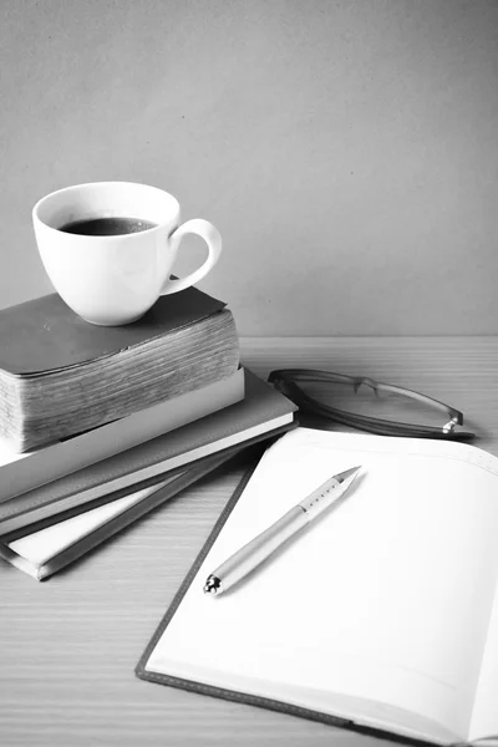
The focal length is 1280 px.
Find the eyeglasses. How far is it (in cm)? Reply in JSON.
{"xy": [367, 404], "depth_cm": 87.4}
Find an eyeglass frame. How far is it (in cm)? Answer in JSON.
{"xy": [365, 421], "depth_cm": 83.3}
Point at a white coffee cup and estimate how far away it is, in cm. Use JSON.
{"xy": [117, 257], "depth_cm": 74.2}
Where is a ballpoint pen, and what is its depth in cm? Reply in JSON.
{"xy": [279, 533], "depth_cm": 71.0}
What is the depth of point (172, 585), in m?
0.707
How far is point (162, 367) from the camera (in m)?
0.771
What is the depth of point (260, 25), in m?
0.853
